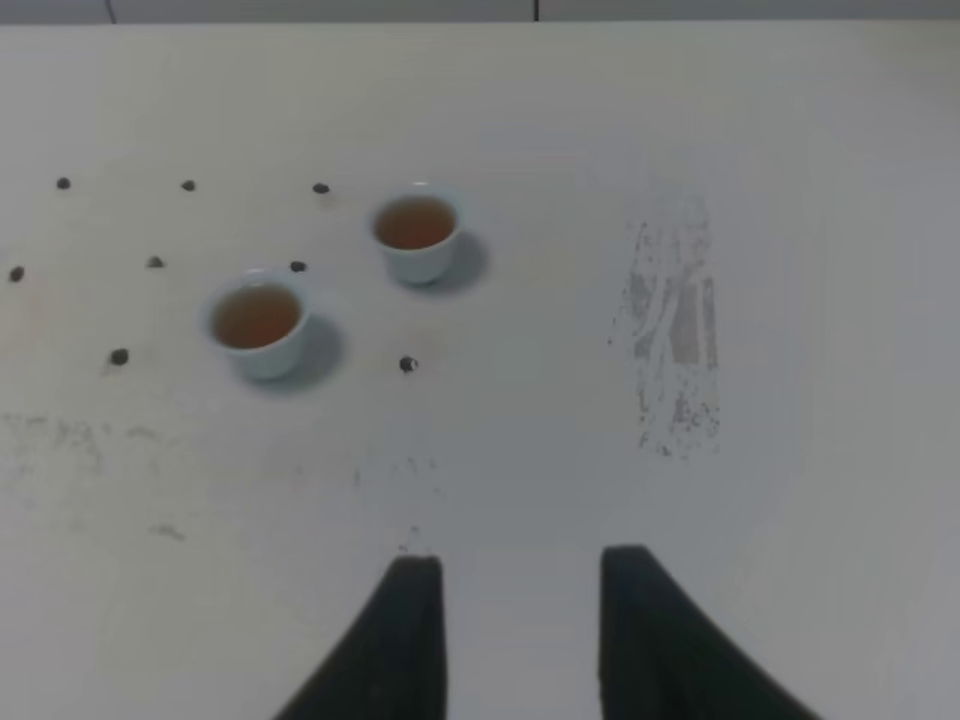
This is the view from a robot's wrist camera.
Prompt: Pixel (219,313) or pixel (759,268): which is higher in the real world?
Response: Pixel (219,313).

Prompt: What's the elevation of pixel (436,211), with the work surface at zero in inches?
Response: 1.4 inches.

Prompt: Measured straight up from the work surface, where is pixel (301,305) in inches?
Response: 1.4 inches.

